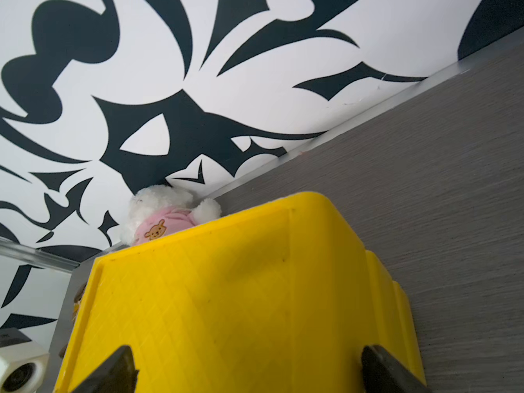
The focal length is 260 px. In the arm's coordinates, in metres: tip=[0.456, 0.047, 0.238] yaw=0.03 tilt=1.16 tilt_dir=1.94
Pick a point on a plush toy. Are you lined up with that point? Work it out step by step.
Plush toy: pixel (160, 212)
Where the gripper would land, going straight down: (267, 360)
Offset right in the image ≈ -0.313 m
Offset up in the image ≈ 0.241 m
Image right, in the arm's axes = (cos(yaw), sin(yaw)) = (cos(0.03), sin(0.03)) = (1.000, 0.030)
Image up, in the arm's axes = (-sin(yaw), cos(yaw)) = (-0.030, 1.000)
Move = offset right * image right + offset up * image up = -0.313 * (1.000, 0.030) + 0.241 * (-0.030, 1.000) = (-0.320, 0.232) m
Target = tip + move = (0.456, 0.047) + (-0.320, 0.232) = (0.136, 0.279) m
Distance to move = sqrt((-0.320)^2 + 0.232^2) = 0.395 m
Lined up (within 0.02 m)? 0.395 >= 0.02, so no
